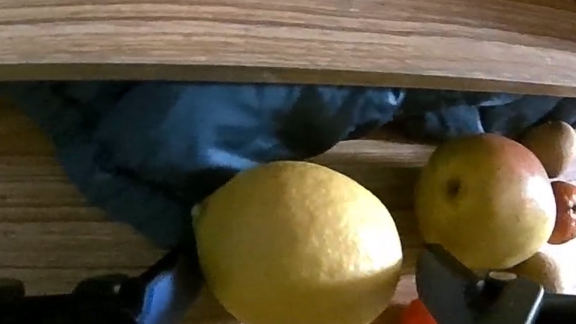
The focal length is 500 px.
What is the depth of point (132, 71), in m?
0.116
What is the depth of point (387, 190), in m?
0.198
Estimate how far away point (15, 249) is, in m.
0.145
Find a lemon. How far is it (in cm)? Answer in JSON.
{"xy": [299, 250], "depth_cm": 12.0}
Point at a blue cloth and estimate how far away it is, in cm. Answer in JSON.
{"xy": [147, 151], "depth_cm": 14.1}
